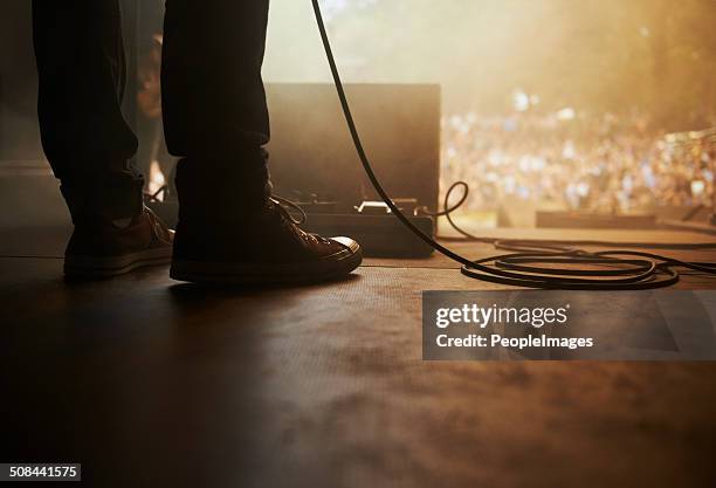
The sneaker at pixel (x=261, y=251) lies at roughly 5.4 ft from the camera.
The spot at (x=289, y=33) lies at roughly 13.4 ft from the camera.
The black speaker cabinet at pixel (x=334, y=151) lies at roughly 9.6 ft from the camera.
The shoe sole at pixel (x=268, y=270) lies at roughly 5.4 ft from the camera.
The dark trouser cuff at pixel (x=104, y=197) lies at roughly 5.7 ft from the camera.
